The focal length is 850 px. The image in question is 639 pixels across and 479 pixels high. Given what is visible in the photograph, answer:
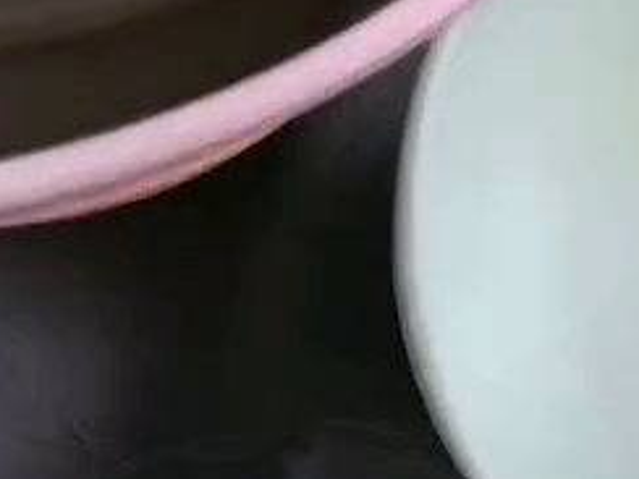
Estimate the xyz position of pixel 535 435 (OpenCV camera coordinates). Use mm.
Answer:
(47, 43, 180)

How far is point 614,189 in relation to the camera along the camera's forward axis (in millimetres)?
202

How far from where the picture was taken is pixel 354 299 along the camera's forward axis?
0.668ft

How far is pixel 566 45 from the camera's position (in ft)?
0.577

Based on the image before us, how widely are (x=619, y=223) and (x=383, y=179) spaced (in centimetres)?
5.9

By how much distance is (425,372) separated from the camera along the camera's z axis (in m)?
0.123

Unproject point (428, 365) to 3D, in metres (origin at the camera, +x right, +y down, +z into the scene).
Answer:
(0.016, 0.018, 0.123)

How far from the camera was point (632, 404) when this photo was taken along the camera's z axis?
0.194 meters

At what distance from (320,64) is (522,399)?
13.0 cm

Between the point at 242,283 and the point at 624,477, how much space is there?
0.098m

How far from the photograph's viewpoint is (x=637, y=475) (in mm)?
183

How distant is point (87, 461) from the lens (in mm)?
190

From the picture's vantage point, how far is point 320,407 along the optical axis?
19.9 cm

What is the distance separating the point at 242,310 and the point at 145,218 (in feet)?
0.095

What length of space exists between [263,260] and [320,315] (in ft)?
0.060

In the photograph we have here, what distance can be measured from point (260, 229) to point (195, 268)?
17 mm

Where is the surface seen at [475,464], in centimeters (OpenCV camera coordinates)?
(2.3, 3.3, 12.0)

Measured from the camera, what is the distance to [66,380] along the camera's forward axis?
19.2 cm
